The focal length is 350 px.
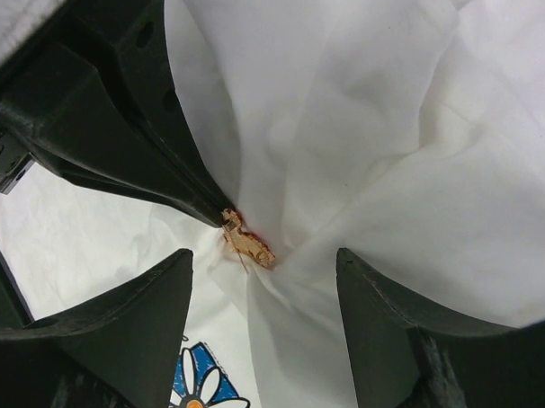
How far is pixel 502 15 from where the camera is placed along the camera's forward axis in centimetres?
13.1

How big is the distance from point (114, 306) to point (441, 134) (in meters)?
0.128

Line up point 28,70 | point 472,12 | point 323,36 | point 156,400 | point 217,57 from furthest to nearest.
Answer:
1. point 217,57
2. point 323,36
3. point 472,12
4. point 156,400
5. point 28,70

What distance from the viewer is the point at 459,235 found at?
133mm

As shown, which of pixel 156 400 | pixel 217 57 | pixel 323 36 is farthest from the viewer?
pixel 217 57

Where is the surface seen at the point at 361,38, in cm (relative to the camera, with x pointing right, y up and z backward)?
(3.7, 7.0, -14.9)

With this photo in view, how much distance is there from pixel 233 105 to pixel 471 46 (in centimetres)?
10.7

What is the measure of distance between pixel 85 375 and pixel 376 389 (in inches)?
2.70

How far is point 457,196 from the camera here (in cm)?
13.1

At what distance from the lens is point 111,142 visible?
0.106 m

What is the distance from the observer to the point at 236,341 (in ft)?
0.709

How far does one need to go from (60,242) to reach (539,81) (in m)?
0.329

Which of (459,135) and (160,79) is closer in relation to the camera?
(160,79)

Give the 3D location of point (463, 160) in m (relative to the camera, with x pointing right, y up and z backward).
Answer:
(0.072, 0.016, -0.131)

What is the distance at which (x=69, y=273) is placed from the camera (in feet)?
0.960

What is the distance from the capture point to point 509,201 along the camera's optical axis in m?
0.129

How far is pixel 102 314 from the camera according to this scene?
8.2cm

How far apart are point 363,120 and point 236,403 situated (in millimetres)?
192

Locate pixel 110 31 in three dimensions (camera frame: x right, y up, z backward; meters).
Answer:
(-0.038, 0.041, -0.084)

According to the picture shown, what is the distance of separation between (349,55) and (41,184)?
0.271 meters

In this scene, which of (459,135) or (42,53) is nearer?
(42,53)

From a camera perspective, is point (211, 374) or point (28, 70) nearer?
point (28, 70)

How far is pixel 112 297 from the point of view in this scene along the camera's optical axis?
0.093m
